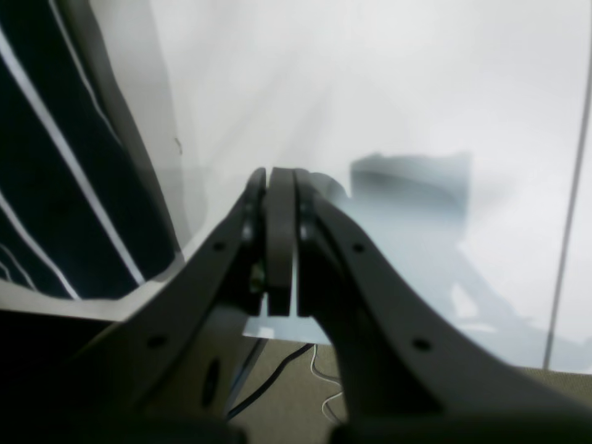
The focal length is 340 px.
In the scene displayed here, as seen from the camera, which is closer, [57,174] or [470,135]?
[470,135]

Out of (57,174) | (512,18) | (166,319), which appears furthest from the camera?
(57,174)

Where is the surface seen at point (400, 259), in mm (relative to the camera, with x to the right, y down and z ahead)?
(41, 15, 134)

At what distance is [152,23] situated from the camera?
12.3cm

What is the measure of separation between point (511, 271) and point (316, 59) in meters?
0.101

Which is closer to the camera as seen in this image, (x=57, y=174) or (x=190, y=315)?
(x=190, y=315)

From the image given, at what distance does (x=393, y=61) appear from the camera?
10.8cm

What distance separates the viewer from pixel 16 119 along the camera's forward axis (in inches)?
6.05

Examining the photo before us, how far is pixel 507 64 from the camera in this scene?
0.100 metres

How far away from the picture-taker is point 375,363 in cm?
6.4

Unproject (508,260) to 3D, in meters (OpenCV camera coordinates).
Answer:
(0.076, 0.014, 0.122)

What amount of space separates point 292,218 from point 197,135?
0.069m

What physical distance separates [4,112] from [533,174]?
0.722 ft

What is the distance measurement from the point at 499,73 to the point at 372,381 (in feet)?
0.311

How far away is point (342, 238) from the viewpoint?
0.084 metres

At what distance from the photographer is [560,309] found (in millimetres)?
123

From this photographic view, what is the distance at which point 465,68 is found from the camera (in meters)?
0.103

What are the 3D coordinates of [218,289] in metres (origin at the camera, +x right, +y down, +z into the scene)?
(-0.016, 0.014, 0.069)

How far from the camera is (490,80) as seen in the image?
4.05 inches

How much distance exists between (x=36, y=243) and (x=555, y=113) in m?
0.242

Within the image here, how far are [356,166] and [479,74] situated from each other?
46mm

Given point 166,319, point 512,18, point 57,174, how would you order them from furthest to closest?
1. point 57,174
2. point 512,18
3. point 166,319
